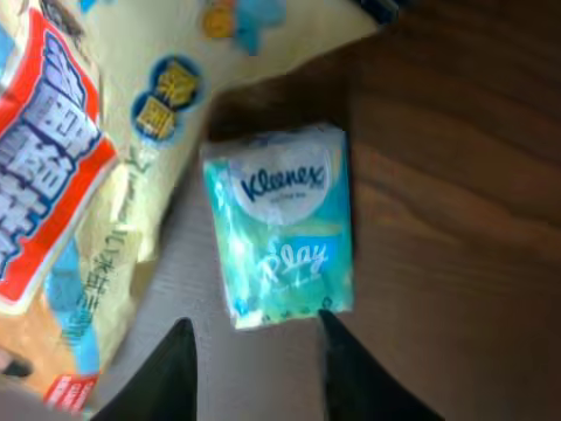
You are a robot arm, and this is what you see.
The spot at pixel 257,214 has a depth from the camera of 5.3 inches.
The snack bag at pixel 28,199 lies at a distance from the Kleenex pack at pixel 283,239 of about 3.4 inches.
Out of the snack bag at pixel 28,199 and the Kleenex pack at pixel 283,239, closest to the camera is the snack bag.
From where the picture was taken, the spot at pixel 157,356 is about 2.9 inches away.
